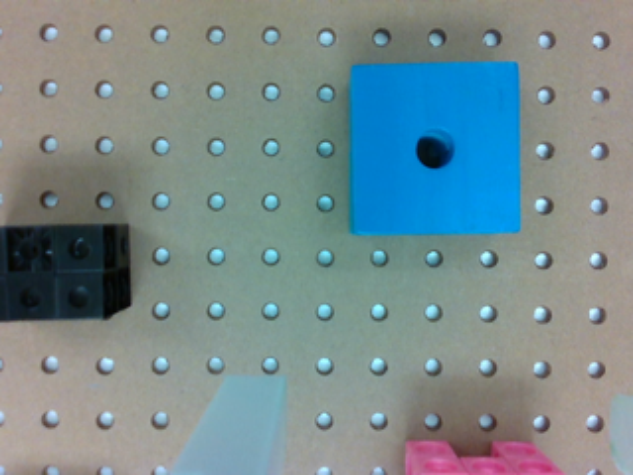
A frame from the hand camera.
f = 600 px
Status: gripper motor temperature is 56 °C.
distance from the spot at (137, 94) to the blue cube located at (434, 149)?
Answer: 5.4 inches
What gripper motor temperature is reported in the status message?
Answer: The reported gripper motor temperature is 56 °C.
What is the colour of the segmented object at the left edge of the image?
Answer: Black
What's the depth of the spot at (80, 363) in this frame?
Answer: 11.2 inches
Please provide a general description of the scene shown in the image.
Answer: The image shows a tan perforated board with a regular grid of round holes. A blue square block with a hole in its face is at the upper right, a black segmented block is at the left edge, and a pink segmented object is partly visible at the bottom. Pale shapes that appear to be parts of a gripper intrude at the bottom and right edges.
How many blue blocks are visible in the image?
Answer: There is one blue block visible.
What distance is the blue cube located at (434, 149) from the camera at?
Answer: 10.8 inches
